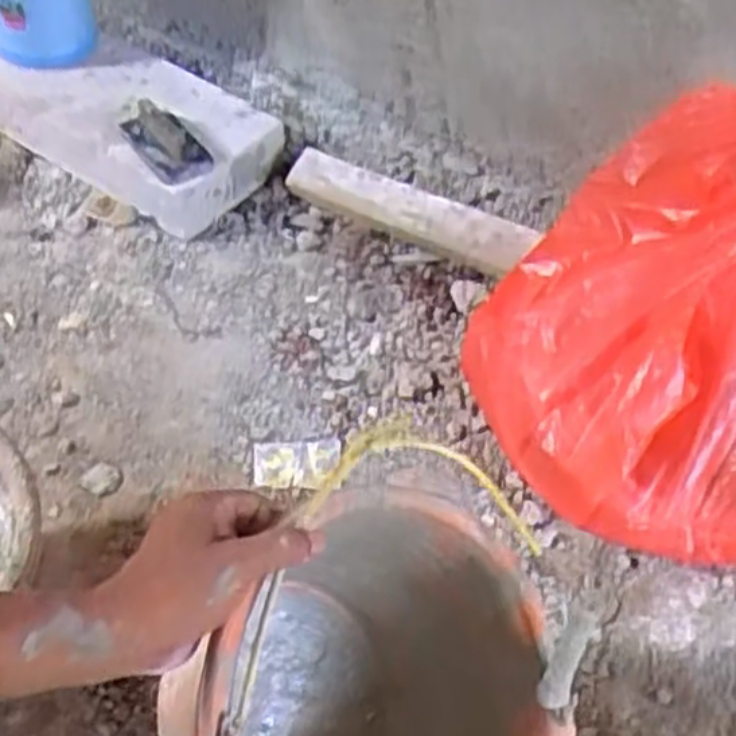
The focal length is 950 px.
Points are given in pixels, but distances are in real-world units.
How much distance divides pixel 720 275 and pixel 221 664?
0.575 m

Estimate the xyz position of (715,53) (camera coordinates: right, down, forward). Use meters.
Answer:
(0.349, -0.316, 0.981)

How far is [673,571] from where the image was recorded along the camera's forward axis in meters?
0.877

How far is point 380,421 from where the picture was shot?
102.7cm

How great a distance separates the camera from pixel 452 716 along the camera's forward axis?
69.4 centimetres

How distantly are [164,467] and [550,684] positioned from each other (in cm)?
50.8

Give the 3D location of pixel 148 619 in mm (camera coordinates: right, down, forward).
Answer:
(-116, 133, 492)

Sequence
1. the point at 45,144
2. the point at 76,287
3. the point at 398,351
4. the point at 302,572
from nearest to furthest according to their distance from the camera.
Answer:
the point at 302,572
the point at 398,351
the point at 76,287
the point at 45,144

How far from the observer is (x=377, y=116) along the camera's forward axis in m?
1.404

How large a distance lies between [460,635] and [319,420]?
379 millimetres

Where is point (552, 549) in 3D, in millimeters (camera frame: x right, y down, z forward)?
(178, 175, 913)

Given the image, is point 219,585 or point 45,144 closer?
point 219,585

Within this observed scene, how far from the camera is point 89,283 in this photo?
1.211 meters

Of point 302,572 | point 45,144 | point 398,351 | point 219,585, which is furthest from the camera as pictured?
point 45,144

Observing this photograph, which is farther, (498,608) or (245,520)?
(498,608)

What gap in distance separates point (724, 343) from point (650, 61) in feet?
1.180

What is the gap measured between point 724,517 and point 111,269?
2.658ft

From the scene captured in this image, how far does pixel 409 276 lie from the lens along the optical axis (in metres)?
1.178

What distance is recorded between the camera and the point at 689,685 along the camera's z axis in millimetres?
811

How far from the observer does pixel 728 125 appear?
0.906 m

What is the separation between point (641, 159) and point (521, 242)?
0.678ft

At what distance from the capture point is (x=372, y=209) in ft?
4.091
